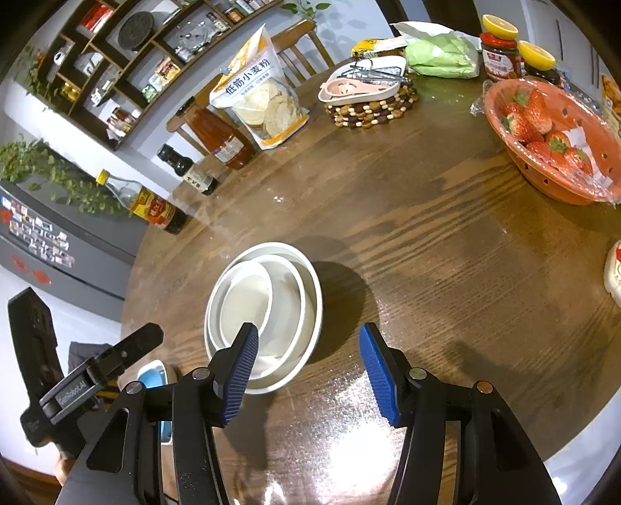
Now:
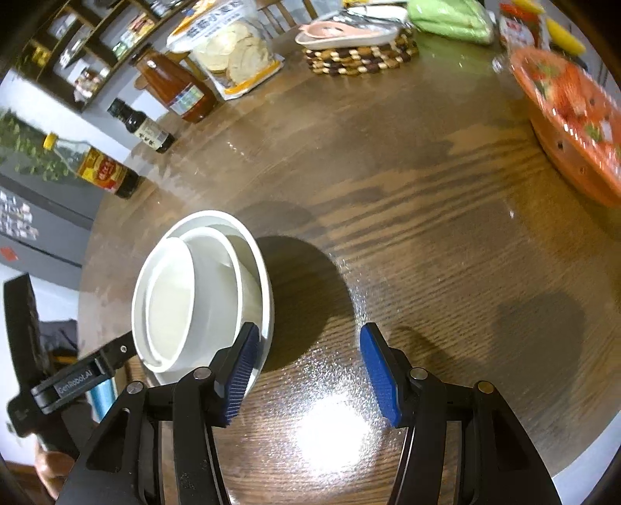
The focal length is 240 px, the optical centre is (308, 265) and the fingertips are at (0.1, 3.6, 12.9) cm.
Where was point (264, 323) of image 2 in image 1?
[317, 327]
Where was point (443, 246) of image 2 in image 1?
[439, 258]
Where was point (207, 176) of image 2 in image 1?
[253, 217]
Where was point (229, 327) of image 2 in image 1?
[288, 333]
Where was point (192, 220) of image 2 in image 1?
[258, 250]
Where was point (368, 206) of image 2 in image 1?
[385, 235]
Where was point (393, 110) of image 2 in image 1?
[401, 156]
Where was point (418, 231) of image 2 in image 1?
[421, 250]
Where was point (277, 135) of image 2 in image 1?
[311, 183]
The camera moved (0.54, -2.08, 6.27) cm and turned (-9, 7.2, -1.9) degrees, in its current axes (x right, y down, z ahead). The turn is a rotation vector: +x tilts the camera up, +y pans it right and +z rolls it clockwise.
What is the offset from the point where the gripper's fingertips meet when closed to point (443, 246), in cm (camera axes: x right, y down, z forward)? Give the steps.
Same point in image 1: (439, 258)
Lens distortion: too large to triangulate
Depth ≈ 13.9 cm
Right of the camera ≈ 8.8 cm
Down from the camera ≈ -1.3 cm
Offset = (right, down, depth) - fingertips = (8.8, -1.3, 13.9) - (0.1, 3.6, 12.9) = (8.7, -4.9, 1.0) cm
If I closed now, would that point be between the fingertips? no
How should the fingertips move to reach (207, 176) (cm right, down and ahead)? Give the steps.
Same point in image 1: (253, 217)
Lens distortion: too large to triangulate
Depth ≈ 26.2 cm
Right of the camera ≈ -12.4 cm
Down from the camera ≈ -11.0 cm
Offset = (right, down, depth) - fingertips = (-12.4, -11.0, 26.2) - (0.1, 3.6, 12.9) = (-12.5, -14.6, 13.3) cm
If I closed now, would that point be between the fingertips? no
